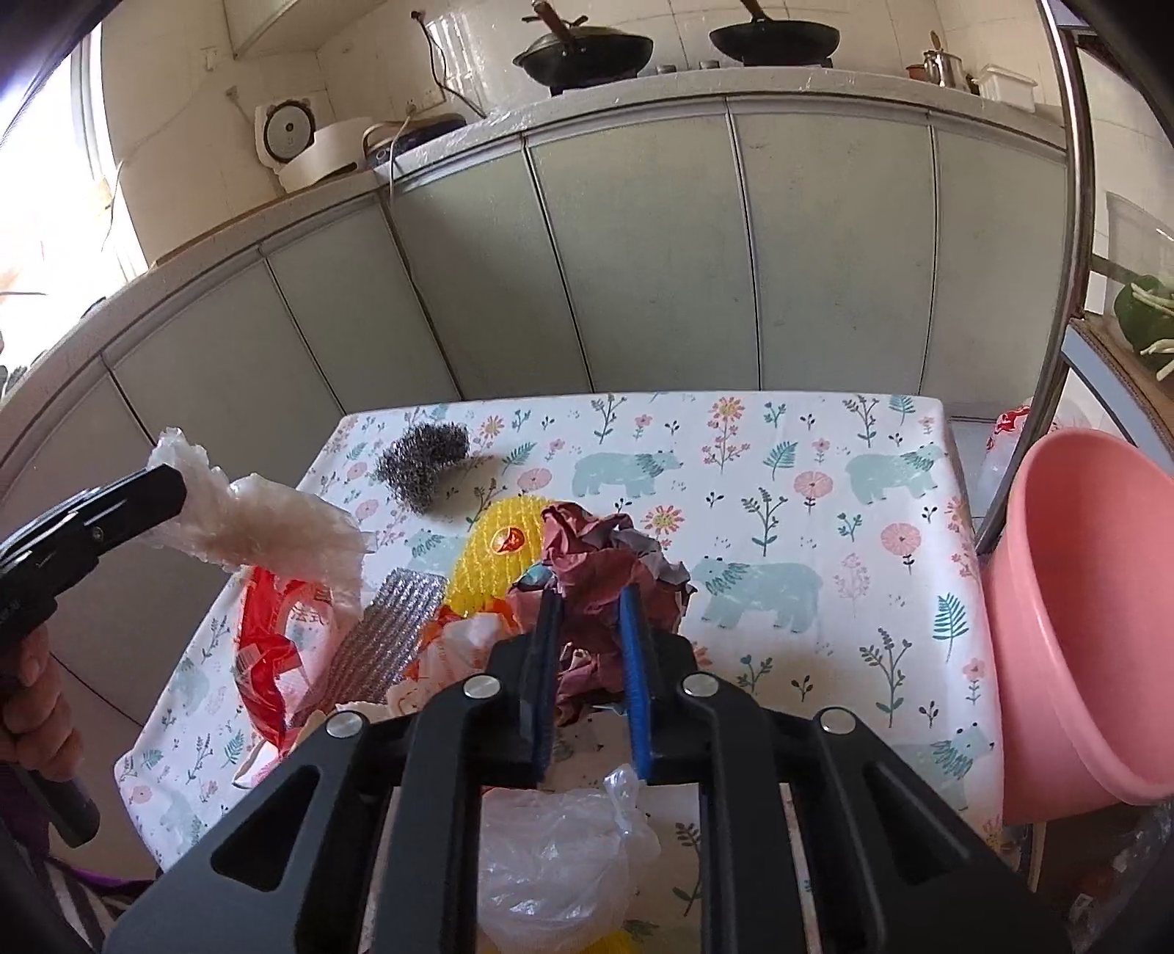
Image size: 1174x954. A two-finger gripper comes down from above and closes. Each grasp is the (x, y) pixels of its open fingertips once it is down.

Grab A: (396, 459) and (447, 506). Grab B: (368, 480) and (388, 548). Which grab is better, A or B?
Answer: A

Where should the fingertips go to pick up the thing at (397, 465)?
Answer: [[387, 506], [480, 432]]

